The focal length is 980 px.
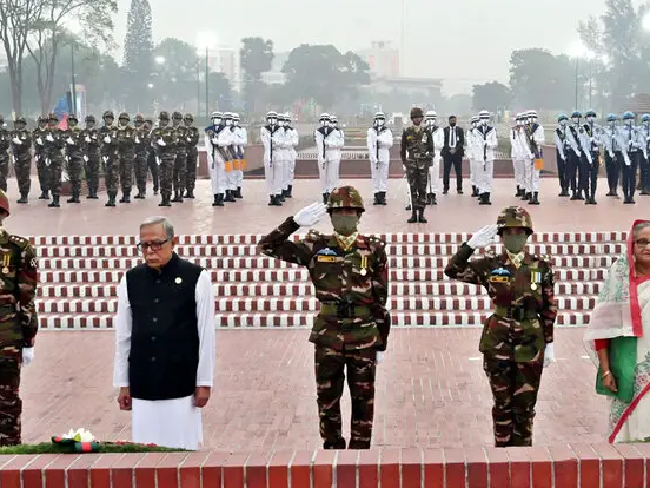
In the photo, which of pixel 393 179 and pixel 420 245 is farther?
pixel 393 179

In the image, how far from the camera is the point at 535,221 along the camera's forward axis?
15892mm

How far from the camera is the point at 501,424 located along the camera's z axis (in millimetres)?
5722

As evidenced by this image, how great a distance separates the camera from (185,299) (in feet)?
16.4

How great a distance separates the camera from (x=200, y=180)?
2748 centimetres

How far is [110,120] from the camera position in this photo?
20019 millimetres

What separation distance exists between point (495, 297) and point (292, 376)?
3576mm

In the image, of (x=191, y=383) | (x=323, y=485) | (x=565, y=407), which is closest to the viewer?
(x=323, y=485)

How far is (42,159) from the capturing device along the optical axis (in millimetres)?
19998

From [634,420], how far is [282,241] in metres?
2.16

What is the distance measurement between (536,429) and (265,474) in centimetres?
433

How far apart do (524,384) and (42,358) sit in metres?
5.83

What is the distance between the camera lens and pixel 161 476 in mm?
3242

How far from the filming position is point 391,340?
1046 cm

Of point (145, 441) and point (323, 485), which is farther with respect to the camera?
point (145, 441)

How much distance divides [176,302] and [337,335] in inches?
43.6

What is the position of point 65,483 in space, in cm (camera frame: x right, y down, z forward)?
(-85, 78, 327)

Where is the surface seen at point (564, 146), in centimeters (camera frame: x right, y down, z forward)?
(486, -197, 1976)

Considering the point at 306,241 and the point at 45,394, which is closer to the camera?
the point at 306,241

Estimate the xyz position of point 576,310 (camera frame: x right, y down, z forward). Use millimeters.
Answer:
(3062, 811, 11868)

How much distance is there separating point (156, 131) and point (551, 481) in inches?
668

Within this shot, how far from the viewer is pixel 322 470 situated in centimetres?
322

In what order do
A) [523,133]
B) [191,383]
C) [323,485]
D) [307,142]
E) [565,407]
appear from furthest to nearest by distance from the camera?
[307,142] > [523,133] > [565,407] > [191,383] > [323,485]
